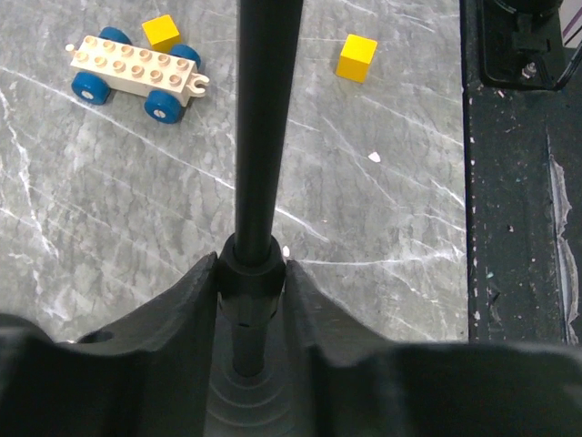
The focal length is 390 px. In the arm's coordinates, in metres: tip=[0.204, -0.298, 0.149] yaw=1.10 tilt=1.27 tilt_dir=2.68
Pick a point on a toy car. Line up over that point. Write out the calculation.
Toy car: at (137, 71)
Spot straight below the gripper: (253, 267)
Offset right in the picture ≈ -0.101 m
Offset up in the picture ≈ 0.182 m
Picture right, in the arm's axes = (cos(yaw), sin(yaw)) = (cos(1.10), sin(1.10)) = (0.454, 0.891)
Picture up, in the arm's axes = (-sin(yaw), cos(yaw)) = (-0.891, 0.454)
Move = offset right × picture right + offset up × picture up = -0.101 × (0.454, 0.891) + 0.182 × (-0.891, 0.454) = (-0.208, -0.007) m
Target = tip + move = (0.204, -0.298) + (-0.208, -0.007) = (-0.004, -0.305) m
Distance to move = √((-0.208)² + (-0.007)²) = 0.208 m
Lined up to begin with (within 0.02 m)? 0.208 ≥ 0.02, so no
